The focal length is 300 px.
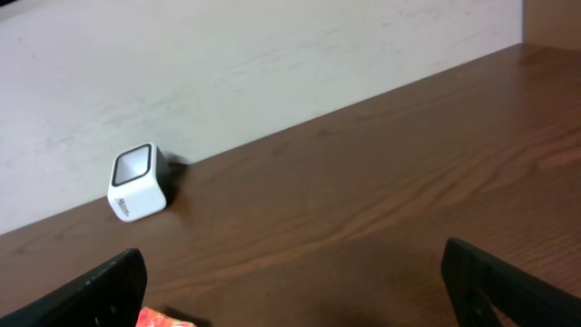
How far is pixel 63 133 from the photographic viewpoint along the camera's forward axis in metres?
0.571

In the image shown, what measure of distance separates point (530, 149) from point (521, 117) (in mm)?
74

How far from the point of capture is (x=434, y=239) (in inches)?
10.92

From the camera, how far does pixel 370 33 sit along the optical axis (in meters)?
0.540

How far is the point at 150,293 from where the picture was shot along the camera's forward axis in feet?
1.124

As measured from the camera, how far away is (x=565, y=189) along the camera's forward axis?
0.903ft

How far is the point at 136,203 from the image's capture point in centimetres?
48.4

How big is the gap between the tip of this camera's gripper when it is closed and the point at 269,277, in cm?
22.8

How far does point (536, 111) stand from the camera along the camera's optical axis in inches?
15.12

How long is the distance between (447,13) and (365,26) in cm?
15.5

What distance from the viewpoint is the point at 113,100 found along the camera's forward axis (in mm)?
552

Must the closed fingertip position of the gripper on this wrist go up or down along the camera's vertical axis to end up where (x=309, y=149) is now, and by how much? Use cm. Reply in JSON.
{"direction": "up", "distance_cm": 5.7}

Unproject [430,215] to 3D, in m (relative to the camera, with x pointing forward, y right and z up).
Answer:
(0.302, 0.147, -0.055)

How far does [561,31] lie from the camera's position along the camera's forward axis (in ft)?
1.611

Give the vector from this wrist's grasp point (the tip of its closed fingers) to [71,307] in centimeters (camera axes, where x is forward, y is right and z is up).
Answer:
(-3.1, -4.7, 0.3)

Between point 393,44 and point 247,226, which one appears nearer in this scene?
point 247,226

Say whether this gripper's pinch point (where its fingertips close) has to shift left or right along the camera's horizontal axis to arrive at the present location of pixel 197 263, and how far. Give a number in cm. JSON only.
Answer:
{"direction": "left", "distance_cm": 11.0}

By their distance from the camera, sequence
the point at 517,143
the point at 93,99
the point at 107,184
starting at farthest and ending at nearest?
the point at 107,184
the point at 93,99
the point at 517,143

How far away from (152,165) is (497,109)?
1.766ft

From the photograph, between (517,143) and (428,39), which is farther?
(428,39)

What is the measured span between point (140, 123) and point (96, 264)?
0.891 ft

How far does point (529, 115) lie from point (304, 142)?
32.5 centimetres

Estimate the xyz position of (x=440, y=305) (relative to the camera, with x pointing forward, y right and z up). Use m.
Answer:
(0.226, 0.119, -0.111)

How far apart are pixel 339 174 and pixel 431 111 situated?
19.7 centimetres

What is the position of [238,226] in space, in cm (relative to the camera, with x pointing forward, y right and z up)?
(39.3, -6.6, -8.6)

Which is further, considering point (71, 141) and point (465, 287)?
point (71, 141)

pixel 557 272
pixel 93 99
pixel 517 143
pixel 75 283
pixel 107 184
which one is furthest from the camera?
pixel 107 184
